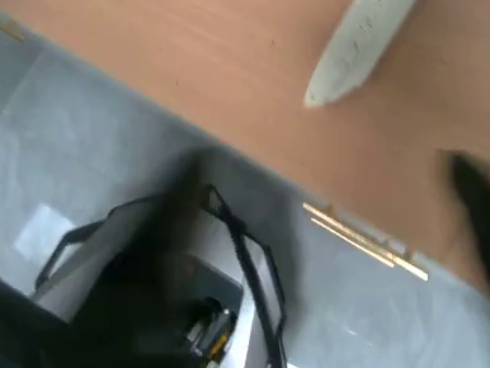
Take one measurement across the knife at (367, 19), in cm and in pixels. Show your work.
Actual size: about 4.3 cm
Edge pixels: (349, 8), (395, 36)
Apparent size = sqrt((395 - 349)^2 + (36 - 8)^2) = 54 px
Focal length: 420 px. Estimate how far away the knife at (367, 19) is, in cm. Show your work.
Distance = focal length * actual size / apparent size = 420 * 4.3 / 54 = 33.4 cm
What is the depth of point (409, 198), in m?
0.300
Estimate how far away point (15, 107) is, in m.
1.206
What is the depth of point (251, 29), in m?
0.330
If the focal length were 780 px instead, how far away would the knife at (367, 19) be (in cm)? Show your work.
Distance = focal length * actual size / apparent size = 780 * 4.3 / 54 = 62.1 cm
